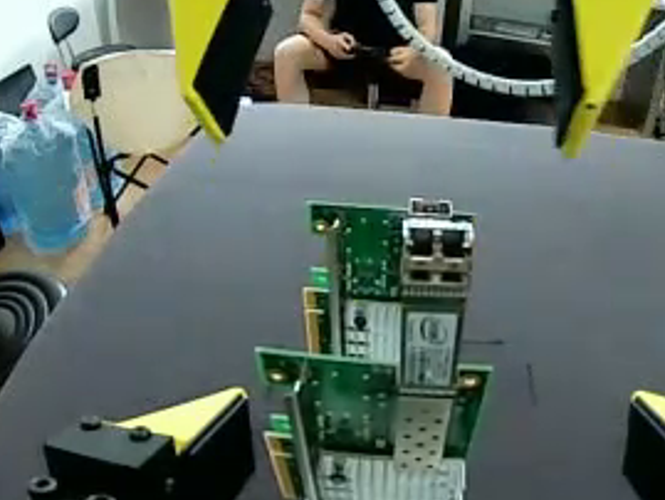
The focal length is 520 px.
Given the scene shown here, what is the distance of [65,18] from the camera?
199.1 cm

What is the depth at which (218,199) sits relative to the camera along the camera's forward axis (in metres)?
0.484

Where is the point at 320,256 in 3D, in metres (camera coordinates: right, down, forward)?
(-0.010, 0.005, 0.418)

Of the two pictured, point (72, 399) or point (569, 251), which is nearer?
point (72, 399)

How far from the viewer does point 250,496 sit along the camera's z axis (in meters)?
0.255

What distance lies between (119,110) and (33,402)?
119.2cm

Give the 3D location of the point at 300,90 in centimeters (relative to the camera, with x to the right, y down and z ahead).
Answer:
(-12.3, -54.7, 174.7)

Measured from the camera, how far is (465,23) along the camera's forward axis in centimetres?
235.3

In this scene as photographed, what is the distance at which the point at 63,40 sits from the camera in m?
2.009

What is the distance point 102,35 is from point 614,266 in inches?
113.12

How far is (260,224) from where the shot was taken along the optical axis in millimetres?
454

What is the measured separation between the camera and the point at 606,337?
0.330 meters

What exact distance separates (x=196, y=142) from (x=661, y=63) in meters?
2.642

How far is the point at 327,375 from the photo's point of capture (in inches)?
5.65

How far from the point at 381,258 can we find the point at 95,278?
0.286 m

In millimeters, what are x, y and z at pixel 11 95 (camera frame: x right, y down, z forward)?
(-1462, -625, 1917)

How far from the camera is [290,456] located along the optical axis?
17.7cm

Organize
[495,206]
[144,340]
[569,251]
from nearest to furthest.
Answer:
[144,340]
[569,251]
[495,206]

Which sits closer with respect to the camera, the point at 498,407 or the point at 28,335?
the point at 498,407

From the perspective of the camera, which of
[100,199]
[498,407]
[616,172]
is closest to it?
[498,407]

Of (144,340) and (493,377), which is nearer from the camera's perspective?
(493,377)

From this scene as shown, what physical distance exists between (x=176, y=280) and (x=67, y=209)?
4.877ft

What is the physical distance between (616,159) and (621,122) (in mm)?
2483
